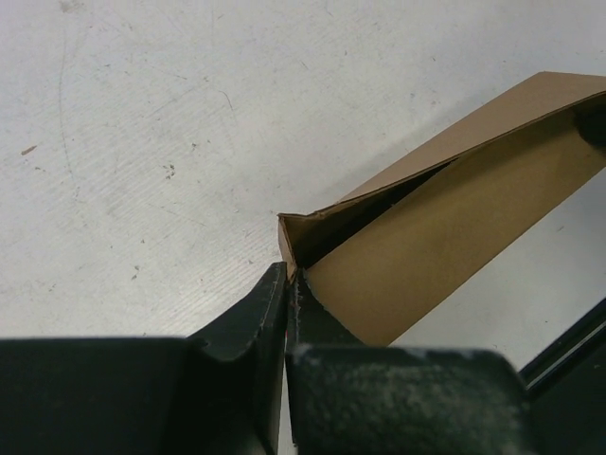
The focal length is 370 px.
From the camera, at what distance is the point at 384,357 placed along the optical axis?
0.106 feet

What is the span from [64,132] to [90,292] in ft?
0.418

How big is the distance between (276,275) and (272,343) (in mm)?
54

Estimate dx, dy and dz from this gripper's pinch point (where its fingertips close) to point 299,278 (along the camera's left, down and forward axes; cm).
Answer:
(-0.5, -0.2, -2.5)

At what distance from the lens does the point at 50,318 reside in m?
0.259

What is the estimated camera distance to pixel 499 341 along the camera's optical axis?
0.259m

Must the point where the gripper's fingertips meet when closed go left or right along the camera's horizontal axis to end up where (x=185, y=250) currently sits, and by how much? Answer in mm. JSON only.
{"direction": "left", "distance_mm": 79}

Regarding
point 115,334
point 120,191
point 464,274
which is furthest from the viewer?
point 120,191

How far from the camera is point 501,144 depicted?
0.186 meters

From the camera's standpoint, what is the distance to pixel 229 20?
1.007ft

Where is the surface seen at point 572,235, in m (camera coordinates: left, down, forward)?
(-0.202, 0.003, 0.274)

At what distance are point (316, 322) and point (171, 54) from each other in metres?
0.290

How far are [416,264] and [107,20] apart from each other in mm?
316

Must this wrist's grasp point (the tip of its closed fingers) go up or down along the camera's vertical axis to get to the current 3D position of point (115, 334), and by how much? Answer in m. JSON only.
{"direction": "down", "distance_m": 0.054}

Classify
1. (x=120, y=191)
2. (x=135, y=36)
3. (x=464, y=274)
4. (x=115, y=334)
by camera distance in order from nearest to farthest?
(x=464, y=274) → (x=115, y=334) → (x=120, y=191) → (x=135, y=36)

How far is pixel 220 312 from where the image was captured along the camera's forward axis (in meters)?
0.262

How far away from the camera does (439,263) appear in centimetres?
17.8

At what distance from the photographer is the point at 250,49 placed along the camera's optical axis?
0.991 feet

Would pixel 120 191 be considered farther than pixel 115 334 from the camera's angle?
Yes

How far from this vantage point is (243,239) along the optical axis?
0.272 m

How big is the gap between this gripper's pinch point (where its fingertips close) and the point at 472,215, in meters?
0.097

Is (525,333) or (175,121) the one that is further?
(175,121)

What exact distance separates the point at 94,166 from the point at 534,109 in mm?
289

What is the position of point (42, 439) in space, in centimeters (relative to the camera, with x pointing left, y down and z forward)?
(2.0, 1.6, 2.8)

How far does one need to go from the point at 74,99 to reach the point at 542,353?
1.308 feet

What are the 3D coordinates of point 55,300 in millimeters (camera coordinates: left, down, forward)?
(175, 48, 262)

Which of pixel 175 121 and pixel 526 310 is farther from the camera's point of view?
pixel 175 121
